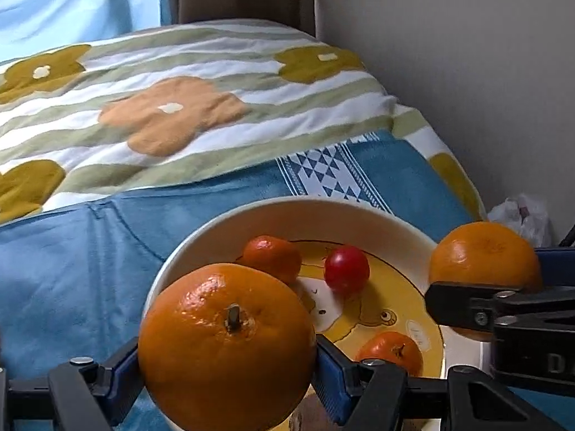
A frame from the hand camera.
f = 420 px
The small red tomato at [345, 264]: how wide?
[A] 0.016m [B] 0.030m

B

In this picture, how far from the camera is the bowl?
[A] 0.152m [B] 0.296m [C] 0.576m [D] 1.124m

B

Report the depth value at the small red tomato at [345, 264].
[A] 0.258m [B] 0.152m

A

